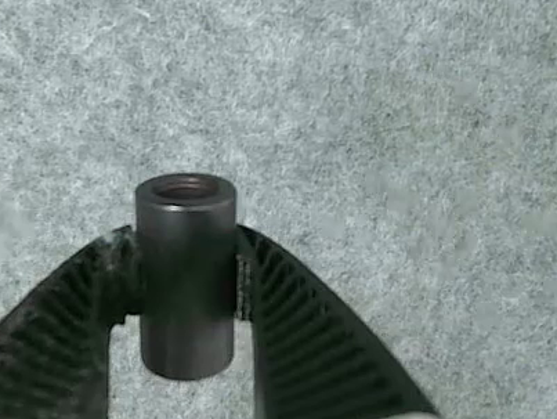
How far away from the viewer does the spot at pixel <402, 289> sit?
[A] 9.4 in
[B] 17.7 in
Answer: A
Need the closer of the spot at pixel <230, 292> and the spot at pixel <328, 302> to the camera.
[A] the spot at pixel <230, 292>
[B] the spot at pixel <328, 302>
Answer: B
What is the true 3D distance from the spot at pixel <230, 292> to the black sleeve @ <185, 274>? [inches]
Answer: 0.5 in.
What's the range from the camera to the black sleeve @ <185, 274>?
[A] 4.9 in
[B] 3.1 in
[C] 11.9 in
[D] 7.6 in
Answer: A
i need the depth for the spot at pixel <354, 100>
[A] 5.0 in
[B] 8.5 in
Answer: B
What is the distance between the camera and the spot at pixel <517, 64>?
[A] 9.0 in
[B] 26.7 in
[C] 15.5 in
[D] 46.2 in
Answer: A
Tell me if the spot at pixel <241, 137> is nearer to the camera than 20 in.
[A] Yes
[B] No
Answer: A
